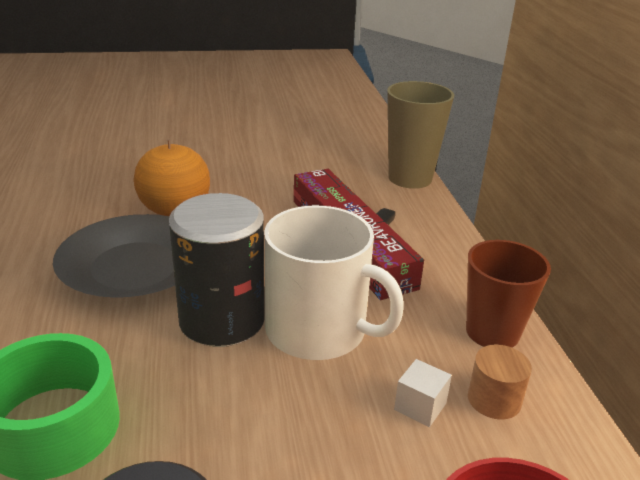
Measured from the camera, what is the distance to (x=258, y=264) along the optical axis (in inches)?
20.89

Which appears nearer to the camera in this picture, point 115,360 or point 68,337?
point 68,337

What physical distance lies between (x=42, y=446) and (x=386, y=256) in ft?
1.07

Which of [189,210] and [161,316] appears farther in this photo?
[161,316]

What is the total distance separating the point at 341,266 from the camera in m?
0.50

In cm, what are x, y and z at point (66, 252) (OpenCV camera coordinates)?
(-24.3, 1.2, 63.5)

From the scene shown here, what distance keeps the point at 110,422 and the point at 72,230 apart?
0.979 ft

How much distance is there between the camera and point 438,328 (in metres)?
0.58

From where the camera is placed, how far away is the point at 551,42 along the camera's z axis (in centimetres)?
120.5

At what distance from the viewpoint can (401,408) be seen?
49.6 cm

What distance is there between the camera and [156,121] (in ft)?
3.14

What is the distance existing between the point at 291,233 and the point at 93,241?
222mm

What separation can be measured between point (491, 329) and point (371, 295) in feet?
0.40

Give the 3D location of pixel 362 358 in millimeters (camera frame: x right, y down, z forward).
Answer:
(35, 98, 548)

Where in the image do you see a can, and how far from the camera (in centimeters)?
[218, 268], 50.6 centimeters

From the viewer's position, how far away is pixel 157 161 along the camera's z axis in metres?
0.69

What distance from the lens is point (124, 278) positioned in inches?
24.54

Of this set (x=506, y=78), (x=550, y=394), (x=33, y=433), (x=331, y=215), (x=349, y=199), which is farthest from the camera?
(x=506, y=78)
